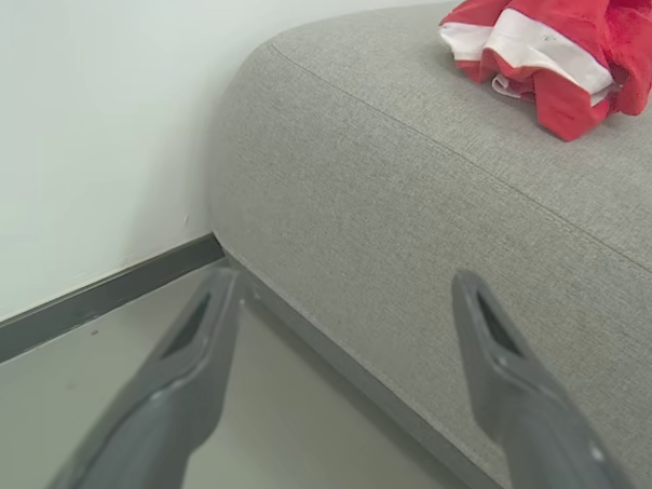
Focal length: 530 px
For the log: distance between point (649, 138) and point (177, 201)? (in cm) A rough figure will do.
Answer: Around 46 centimetres, point to point.
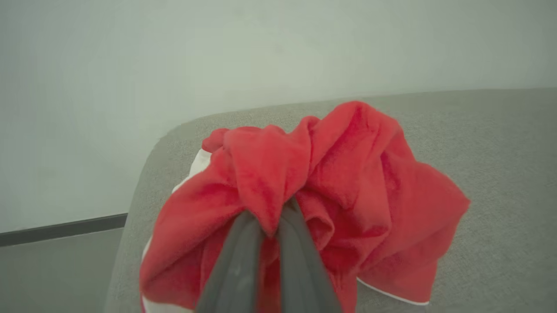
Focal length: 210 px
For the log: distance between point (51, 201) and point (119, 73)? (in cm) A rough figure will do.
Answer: Around 38 centimetres, point to point.
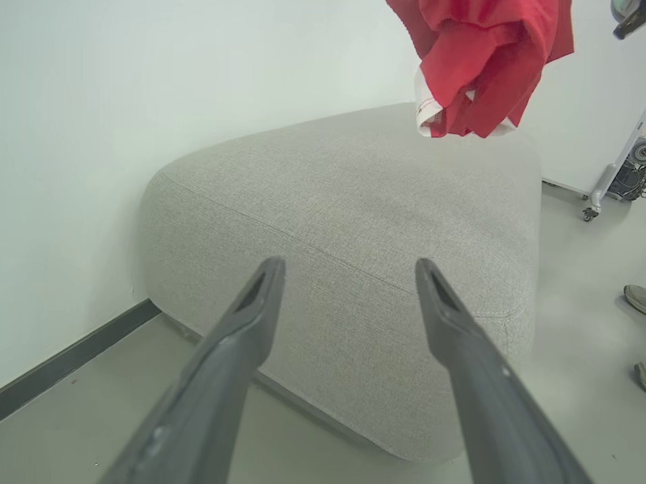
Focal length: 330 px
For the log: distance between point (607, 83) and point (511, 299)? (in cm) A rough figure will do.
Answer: Around 175 centimetres, point to point.
